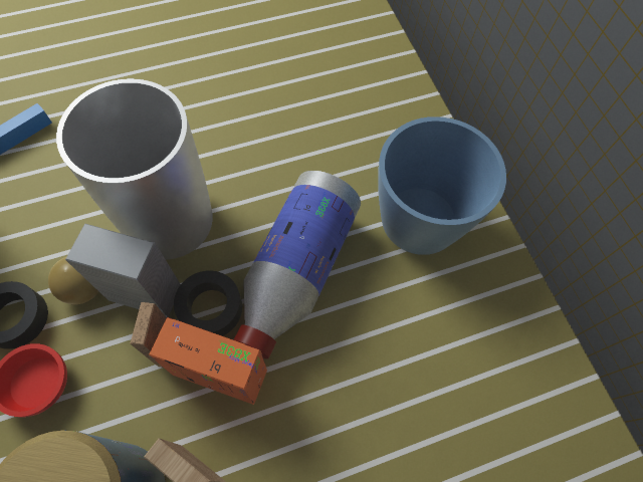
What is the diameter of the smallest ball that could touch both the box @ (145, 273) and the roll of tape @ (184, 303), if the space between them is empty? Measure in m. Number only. 0.004
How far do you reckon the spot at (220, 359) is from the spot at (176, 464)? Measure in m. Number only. 0.067
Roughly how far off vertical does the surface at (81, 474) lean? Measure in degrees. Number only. 90
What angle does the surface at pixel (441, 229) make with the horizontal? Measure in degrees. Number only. 85
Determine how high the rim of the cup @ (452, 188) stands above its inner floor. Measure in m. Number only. 0.083
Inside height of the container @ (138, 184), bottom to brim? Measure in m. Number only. 0.130
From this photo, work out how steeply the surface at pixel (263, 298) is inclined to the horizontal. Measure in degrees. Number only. 31
